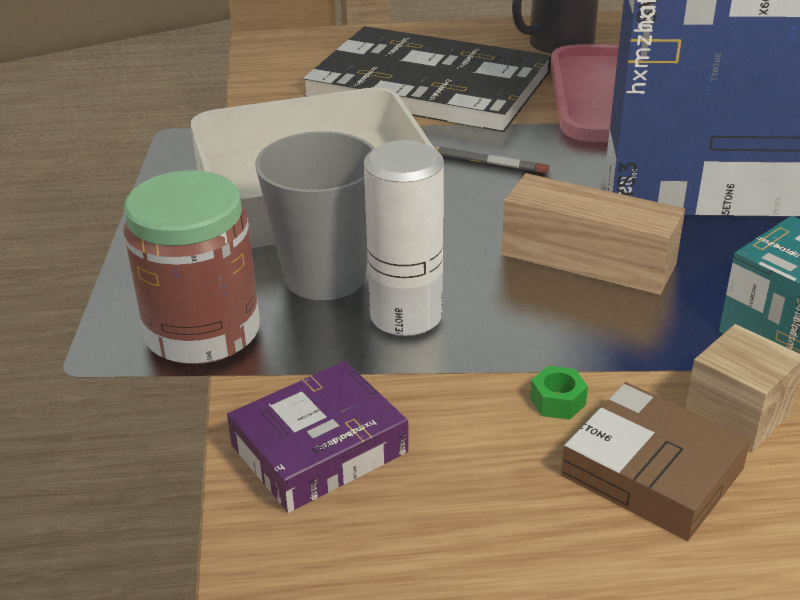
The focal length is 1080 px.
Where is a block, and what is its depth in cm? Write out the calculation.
Position in the image: (592, 232)
Edges: (503, 213), (677, 252)
Apparent span = √((677 − 503)² + (252 − 213)²) = 178 px
Real span ≈ 13.4 cm
Distance = focal length × real span ÷ apparent span = 1080 × 13.4 ÷ 178 = 81.3 cm
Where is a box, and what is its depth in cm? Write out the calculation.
Position in the image: (655, 459)
Edges: (587, 421), (724, 492)
Apparent span = √((724 − 587)² + (492 − 421)²) = 154 px
Real span ≈ 9.0 cm
Distance = focal length × real span ÷ apparent span = 1080 × 9.0 ÷ 154 = 63.1 cm
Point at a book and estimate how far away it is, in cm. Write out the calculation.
Position in the image: (435, 75)
Edges: (322, 61), (532, 94)
Apparent span = √((532 − 322)² + (94 − 61)²) = 213 px
Real span ≈ 22.0 cm
Distance = focal length × real span ÷ apparent span = 1080 × 22.0 ÷ 213 = 111.5 cm
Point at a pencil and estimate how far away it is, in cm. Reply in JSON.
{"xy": [493, 159], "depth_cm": 97.5}
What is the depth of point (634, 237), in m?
0.796
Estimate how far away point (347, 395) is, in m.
0.685
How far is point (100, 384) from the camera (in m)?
2.092
